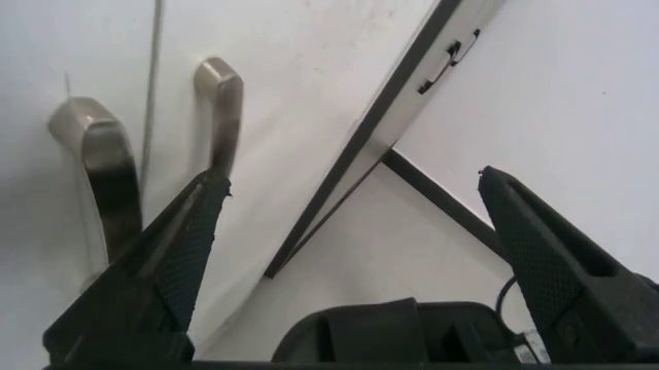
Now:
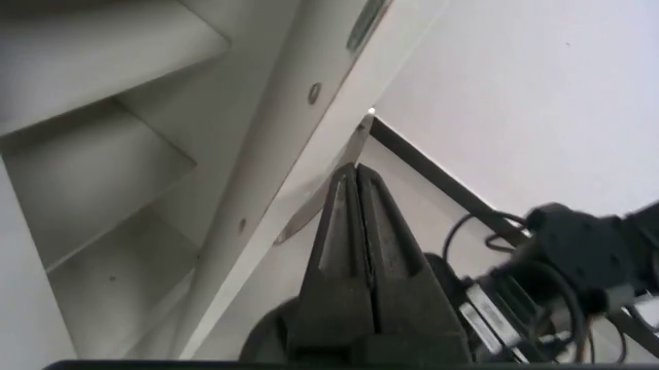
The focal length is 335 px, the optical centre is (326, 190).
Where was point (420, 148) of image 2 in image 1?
[449, 190]
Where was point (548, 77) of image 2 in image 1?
[583, 124]
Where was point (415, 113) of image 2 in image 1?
[444, 155]
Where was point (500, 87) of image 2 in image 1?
[533, 132]
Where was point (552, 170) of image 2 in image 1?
[589, 216]
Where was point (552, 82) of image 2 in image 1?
[587, 129]
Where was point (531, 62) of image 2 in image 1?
[565, 108]
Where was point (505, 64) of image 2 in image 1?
[537, 110]
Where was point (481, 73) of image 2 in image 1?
[512, 118]
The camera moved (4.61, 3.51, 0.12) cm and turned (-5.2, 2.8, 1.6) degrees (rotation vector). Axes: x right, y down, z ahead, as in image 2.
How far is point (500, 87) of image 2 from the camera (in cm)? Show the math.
Same point in image 1: (533, 132)
Lens distortion: small
With the camera's turn undone = (533, 132) rotated by (5.2, -2.8, -1.6) degrees = (513, 97)
Disparity in x = 513 − 500 = 13 px
Pixels from centre = 513 − 326 = 187 px
Depth = (focal length × move right − pixels from centre × move ahead) ÷ disparity = (335 × 4.61 − 187 × 0.12) ÷ 13 = (1544.35 − 22.44) ÷ 13 = 1521.91 ÷ 13 = 117.1 cm
